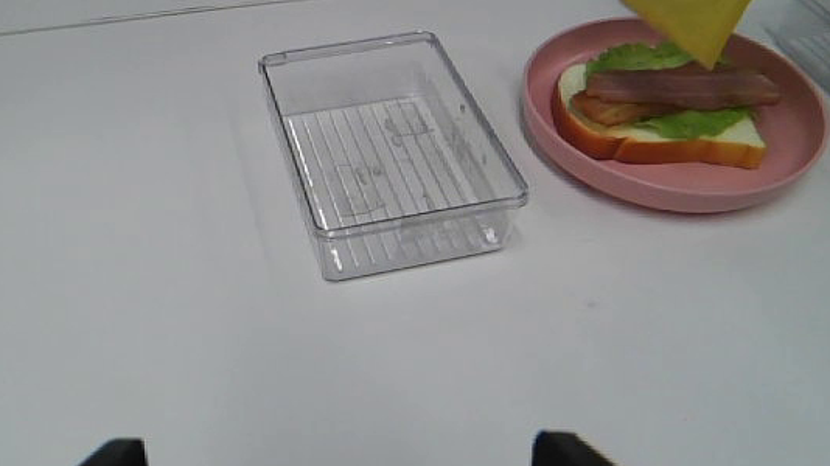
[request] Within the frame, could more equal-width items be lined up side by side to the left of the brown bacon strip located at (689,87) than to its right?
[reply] Yes
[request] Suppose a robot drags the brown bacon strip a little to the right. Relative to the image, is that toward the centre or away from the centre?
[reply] Away from the centre
